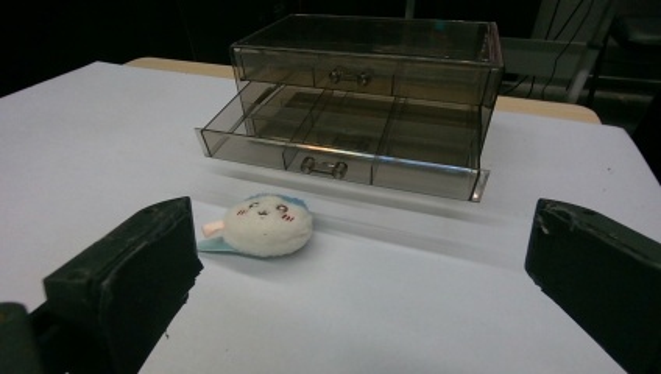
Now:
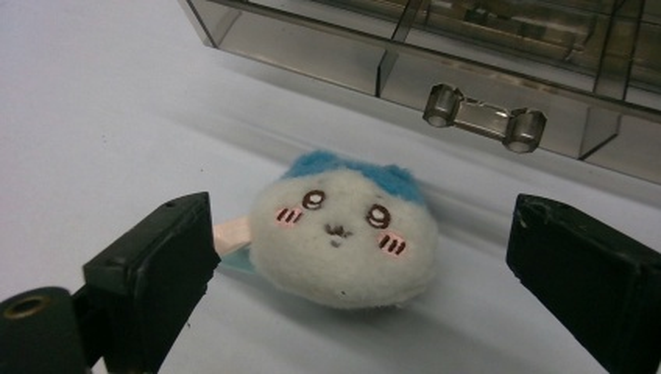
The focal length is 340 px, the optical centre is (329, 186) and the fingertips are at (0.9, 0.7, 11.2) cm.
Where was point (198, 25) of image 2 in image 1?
[204, 146]
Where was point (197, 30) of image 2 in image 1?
[203, 148]
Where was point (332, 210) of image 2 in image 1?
[261, 206]
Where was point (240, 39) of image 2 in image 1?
[224, 150]
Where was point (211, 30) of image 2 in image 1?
[210, 148]
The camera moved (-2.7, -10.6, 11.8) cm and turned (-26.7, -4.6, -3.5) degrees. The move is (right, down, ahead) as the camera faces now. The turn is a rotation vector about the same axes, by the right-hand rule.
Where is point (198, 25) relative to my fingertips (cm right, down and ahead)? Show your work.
In image 1: (204, 146)
Lens distortion: small
Without the rotation = (204, 146) rotated by (26.7, 4.6, 3.5) degrees = (222, -43)
Parallax in y = -43 − 25 = -68 px
Pixels from centre = -43 − 186 = -229 px
Depth = (focal length × move down − pixels from centre × move ahead) ÷ parallax = (340 × (-10.6) − (-229) × 11.8) ÷ (-68) = (-3604 − (-2702.2)) ÷ (-68) = -901.8 ÷ (-68) = 13.3 cm
Right of the camera = (x − centre x) × depth ÷ focal length = (198 − 329) × 13.3 ÷ 340 = -5.1 cm
Down from the camera = (y − centre y) × depth ÷ focal length = (25 − 186) × 13.3 ÷ 340 = -6.3 cm
Offset = (right, down, depth) − fingertips = (-5.1, -6.3, 13.3) − (0.9, 0.7, 11.2) = (-6.0, -7.0, 2.1) cm
Between the fingers? no
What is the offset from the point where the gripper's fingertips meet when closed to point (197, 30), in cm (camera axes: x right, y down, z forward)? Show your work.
In image 1: (203, 148)
Lens distortion: small
Without the rotation = (203, 148) rotated by (26.7, 4.6, 3.5) degrees = (222, -40)
Parallax in y = -40 − 30 = -70 px
Pixels from centre = -40 − 186 = -226 px
Depth = (focal length × move down − pixels from centre × move ahead) ÷ parallax = (340 × (-10.6) − (-226) × 11.8) ÷ (-70) = (-3604 − (-2666.8)) ÷ (-70) = -937.2 ÷ (-70) = 13.4 cm
Right of the camera = (x − centre x) × depth ÷ focal length = (197 − 329) × 13.4 ÷ 340 = -5.2 cm
Down from the camera = (y − centre y) × depth ÷ focal length = (30 − 186) × 13.4 ÷ 340 = -6.1 cm
Offset = (right, down, depth) − fingertips = (-5.2, -6.1, 13.4) − (0.9, 0.7, 11.2) = (-6.1, -6.8, 2.2) cm
Between the fingers? no
